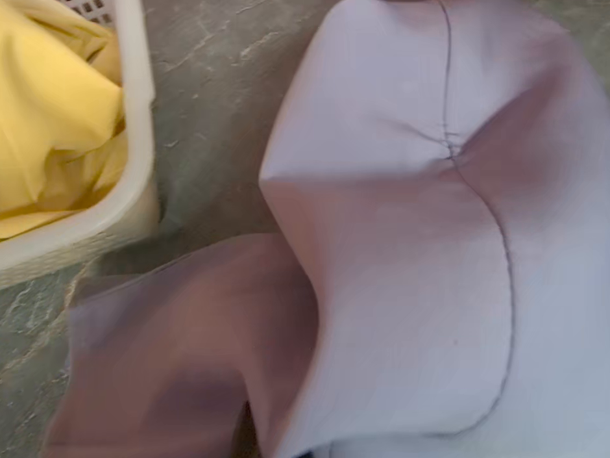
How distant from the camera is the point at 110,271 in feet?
1.013

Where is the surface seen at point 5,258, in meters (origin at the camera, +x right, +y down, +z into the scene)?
(-0.145, 0.013, 0.203)

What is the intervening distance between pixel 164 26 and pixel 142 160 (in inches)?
8.78

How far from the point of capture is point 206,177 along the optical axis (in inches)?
12.69

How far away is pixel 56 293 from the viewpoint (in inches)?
12.15

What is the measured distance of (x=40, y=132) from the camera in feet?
0.691

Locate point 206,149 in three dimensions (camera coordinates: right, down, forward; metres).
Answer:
(-0.078, -0.058, 0.330)

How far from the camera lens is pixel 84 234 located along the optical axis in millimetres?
203

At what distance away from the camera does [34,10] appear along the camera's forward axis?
0.306 meters

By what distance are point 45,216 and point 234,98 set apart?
0.173 metres

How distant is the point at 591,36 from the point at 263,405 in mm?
350

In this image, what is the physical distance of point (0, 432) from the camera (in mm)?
285

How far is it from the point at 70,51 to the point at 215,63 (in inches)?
6.10

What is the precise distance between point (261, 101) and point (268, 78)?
0.021 m

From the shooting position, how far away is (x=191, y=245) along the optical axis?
0.307m

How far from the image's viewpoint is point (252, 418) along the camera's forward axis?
0.295 ft

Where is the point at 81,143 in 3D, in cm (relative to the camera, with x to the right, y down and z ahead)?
(-13.2, -4.8, 24.4)
